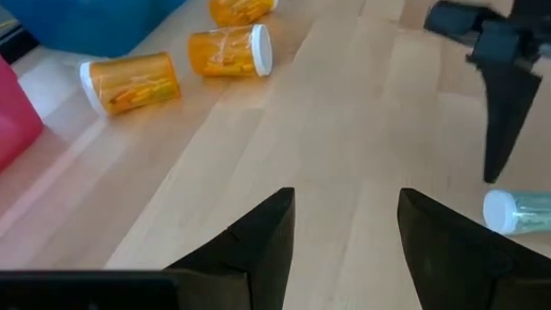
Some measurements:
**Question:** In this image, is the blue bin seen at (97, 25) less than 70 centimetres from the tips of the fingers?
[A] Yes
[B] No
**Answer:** [A]

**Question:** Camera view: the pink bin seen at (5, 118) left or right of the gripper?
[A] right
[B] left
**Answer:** [B]

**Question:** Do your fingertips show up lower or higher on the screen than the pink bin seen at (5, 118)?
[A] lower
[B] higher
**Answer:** [A]

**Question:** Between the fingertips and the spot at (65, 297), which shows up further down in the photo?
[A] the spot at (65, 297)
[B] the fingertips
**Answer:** [A]

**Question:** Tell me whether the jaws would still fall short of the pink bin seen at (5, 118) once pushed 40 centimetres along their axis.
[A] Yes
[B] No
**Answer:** [B]

